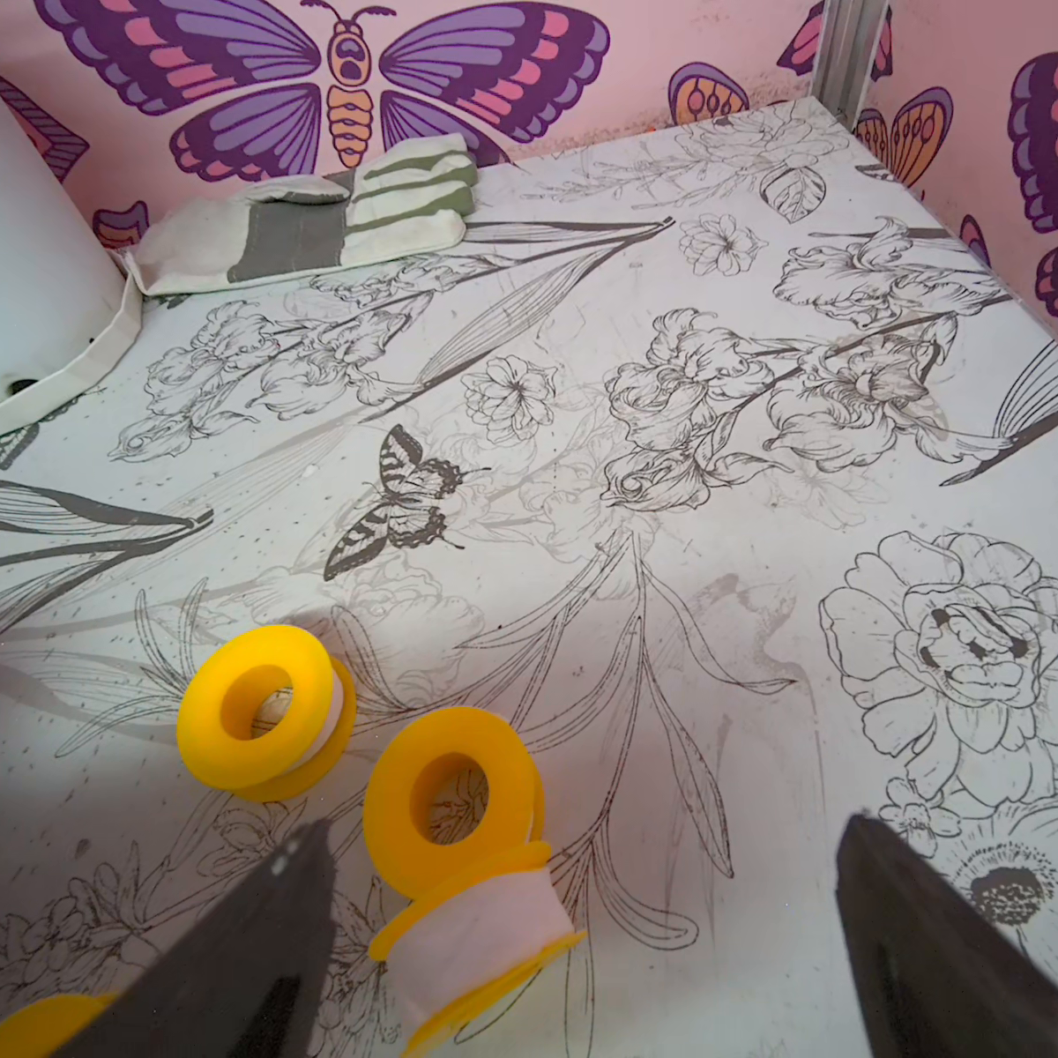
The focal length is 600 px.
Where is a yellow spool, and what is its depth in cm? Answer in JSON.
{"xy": [274, 659], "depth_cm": 23.4}
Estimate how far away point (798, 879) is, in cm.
20.2
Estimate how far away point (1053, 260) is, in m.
0.374
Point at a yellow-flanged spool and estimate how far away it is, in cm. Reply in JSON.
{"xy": [480, 931], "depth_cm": 15.6}
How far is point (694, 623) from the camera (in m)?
0.254
